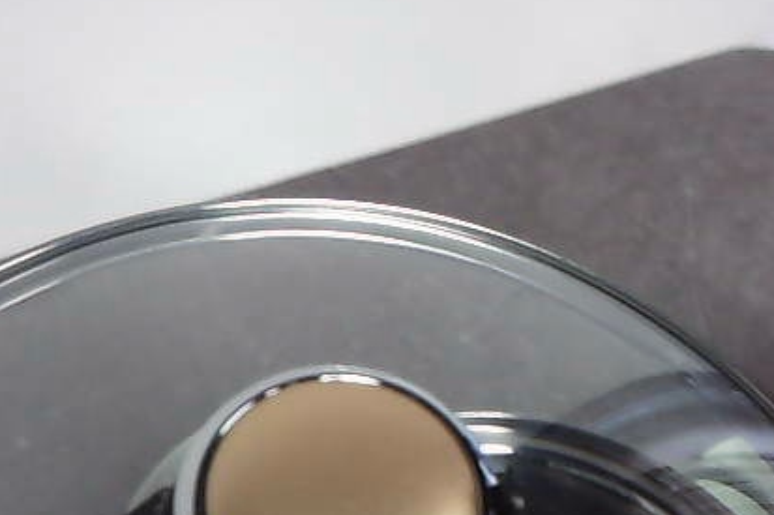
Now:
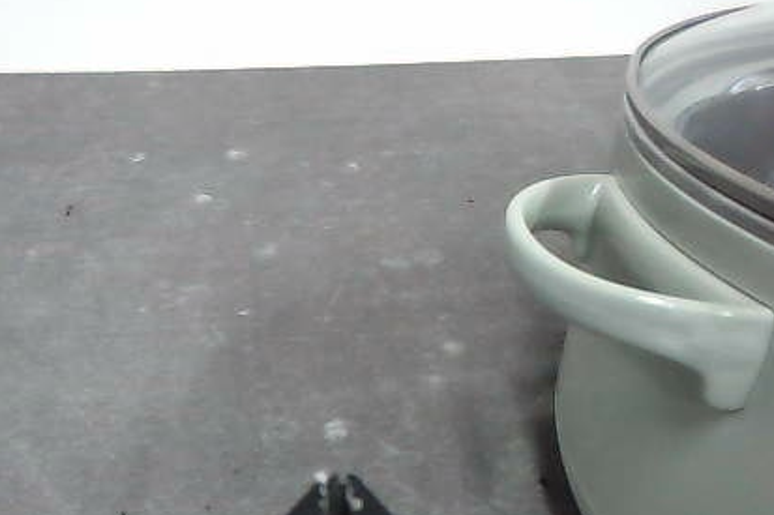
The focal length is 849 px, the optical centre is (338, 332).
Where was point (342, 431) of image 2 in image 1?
out of view
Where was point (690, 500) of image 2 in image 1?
out of view
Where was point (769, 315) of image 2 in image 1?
out of view
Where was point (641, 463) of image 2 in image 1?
out of view
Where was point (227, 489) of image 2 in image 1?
out of view
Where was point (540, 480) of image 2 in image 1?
out of view
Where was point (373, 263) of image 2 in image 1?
out of view
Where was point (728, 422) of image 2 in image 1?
out of view
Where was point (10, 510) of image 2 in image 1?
out of view
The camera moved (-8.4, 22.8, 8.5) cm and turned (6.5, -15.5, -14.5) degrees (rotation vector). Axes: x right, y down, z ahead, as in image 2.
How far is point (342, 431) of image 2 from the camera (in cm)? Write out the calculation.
Match in image 1: out of view, so can't triangulate
Depth ≈ 32.8 cm
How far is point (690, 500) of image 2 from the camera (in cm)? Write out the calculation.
Match in image 1: out of view, so can't triangulate
Depth ≈ 20.1 cm
